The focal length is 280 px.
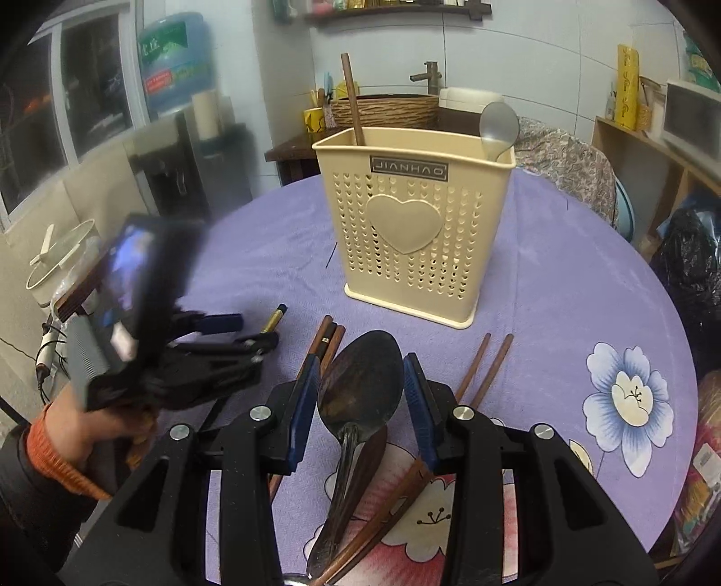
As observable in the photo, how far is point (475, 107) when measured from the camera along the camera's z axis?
548 millimetres

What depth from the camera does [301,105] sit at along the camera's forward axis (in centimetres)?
97.9

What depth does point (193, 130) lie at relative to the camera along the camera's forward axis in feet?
2.202

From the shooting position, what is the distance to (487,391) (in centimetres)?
19.5

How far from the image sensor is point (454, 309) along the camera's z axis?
0.233m

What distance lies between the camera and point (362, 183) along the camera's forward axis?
0.187 metres

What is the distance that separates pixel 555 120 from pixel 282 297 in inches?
50.03

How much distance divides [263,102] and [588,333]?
1.082 meters

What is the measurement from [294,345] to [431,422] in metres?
0.191

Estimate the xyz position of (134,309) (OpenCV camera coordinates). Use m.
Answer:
(-0.112, 0.009, 0.102)

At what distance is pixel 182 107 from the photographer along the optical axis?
0.618 meters

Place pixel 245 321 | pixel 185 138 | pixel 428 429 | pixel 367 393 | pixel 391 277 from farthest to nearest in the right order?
pixel 185 138 > pixel 245 321 > pixel 391 277 > pixel 367 393 > pixel 428 429

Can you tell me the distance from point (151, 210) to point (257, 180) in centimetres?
49.0

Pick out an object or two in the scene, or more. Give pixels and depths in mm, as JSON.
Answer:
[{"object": "cream perforated utensil holder", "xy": [416, 225], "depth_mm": 191}, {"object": "wooden spoon", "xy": [360, 478], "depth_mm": 155}, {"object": "wooden stick", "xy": [353, 102], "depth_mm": 203}]

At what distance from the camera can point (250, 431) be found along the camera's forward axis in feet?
0.214

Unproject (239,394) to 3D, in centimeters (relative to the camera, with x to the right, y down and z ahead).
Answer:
(-10.6, 8.9, 21.1)

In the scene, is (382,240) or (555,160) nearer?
(382,240)

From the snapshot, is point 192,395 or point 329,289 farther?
point 329,289
